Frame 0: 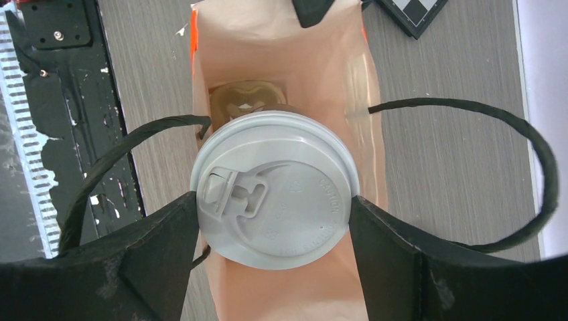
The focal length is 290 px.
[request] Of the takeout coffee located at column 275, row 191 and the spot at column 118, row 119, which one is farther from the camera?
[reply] It's the spot at column 118, row 119.
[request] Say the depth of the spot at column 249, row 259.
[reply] Approximately 15.1 cm.
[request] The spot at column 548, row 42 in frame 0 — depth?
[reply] The camera is 52.0 cm from the spot at column 548, row 42 in frame 0.
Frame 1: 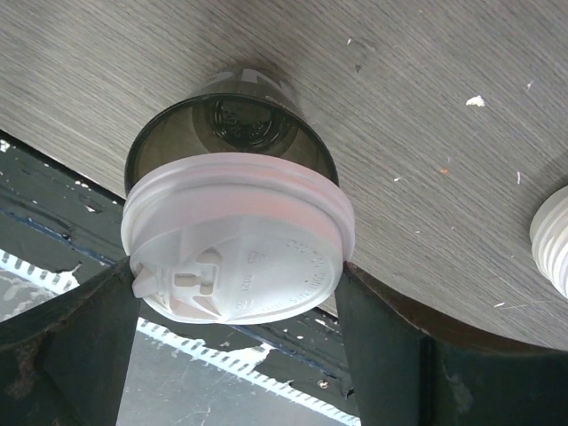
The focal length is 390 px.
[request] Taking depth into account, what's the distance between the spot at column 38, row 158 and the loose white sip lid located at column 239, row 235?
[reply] It's about 21.3 cm.
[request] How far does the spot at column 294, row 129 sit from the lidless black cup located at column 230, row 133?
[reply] Roughly 2.5 cm.
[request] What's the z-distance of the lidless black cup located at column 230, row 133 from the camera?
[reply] Estimated at 14.2 cm.
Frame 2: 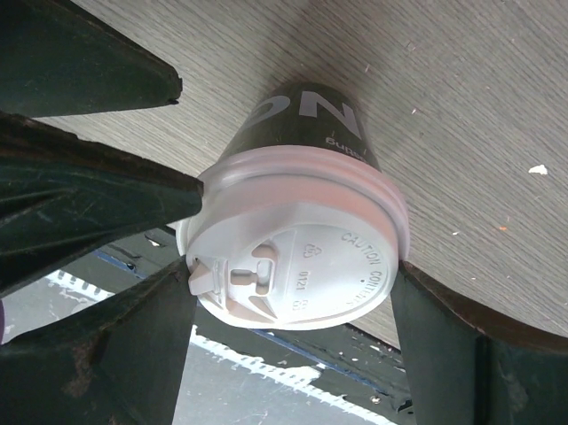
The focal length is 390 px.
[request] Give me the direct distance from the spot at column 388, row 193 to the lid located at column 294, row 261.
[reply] Around 3.8 cm.
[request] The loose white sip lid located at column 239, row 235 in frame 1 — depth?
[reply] Around 11.4 cm.
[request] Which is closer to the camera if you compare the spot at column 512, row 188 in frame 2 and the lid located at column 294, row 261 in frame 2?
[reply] Closer: the lid located at column 294, row 261 in frame 2
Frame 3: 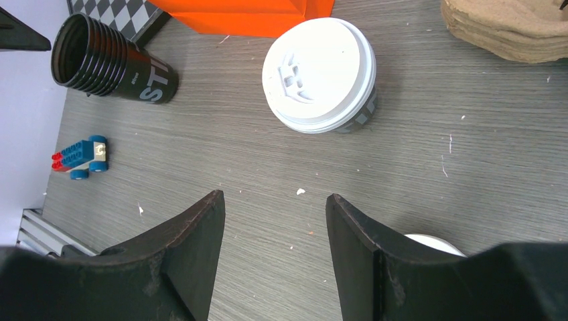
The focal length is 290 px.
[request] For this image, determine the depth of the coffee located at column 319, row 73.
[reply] Maybe 21.4 cm.
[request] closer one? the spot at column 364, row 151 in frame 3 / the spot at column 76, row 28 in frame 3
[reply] The spot at column 364, row 151 in frame 3 is nearer the lens.
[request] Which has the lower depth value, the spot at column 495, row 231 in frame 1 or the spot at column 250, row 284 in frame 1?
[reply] The spot at column 250, row 284 in frame 1 sits closer.
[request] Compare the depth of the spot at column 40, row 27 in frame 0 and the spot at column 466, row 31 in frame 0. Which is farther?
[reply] It would be the spot at column 466, row 31 in frame 0.
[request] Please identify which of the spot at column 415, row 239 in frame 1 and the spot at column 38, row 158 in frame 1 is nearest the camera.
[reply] That's the spot at column 38, row 158 in frame 1.
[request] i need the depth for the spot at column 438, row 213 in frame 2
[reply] I'd say 24.2 cm.
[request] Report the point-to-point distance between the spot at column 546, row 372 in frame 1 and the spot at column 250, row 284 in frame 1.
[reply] Looks like 9.1 cm.
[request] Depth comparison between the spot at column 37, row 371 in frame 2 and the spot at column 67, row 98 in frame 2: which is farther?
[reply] It's the spot at column 67, row 98 in frame 2.
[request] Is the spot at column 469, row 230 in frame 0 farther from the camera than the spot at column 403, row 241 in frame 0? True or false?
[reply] true
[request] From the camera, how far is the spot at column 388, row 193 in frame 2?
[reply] Depth: 12.3 cm.
